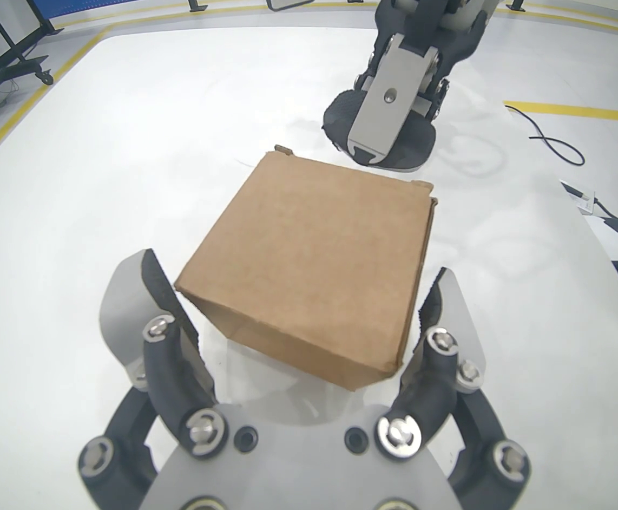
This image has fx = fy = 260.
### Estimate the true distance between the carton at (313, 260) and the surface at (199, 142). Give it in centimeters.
23.1 centimeters

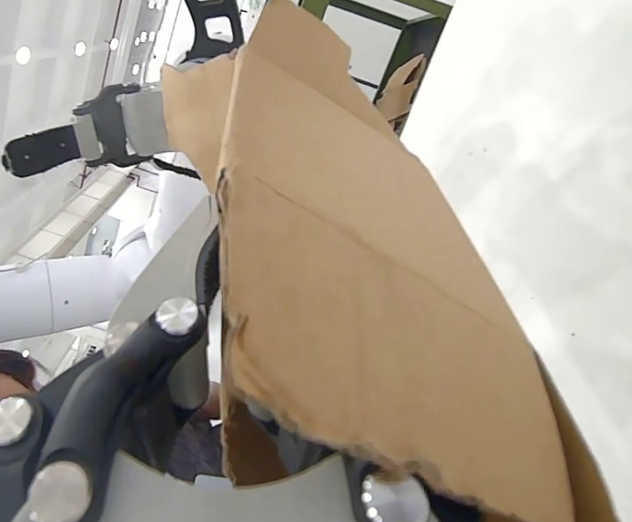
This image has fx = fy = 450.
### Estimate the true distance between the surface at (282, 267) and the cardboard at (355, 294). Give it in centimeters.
1.3 centimeters

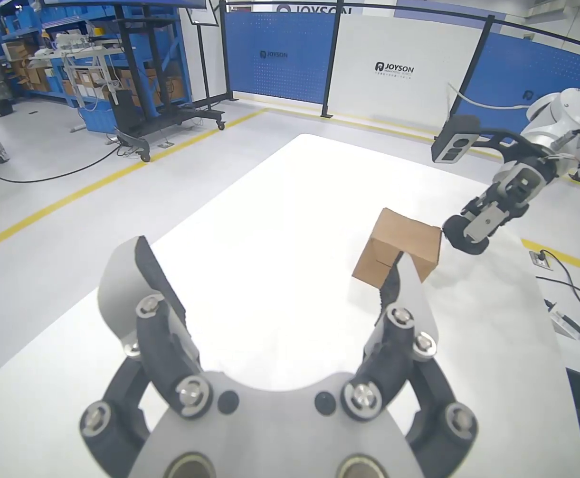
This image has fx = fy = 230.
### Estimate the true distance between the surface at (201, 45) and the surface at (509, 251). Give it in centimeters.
333.1 centimeters

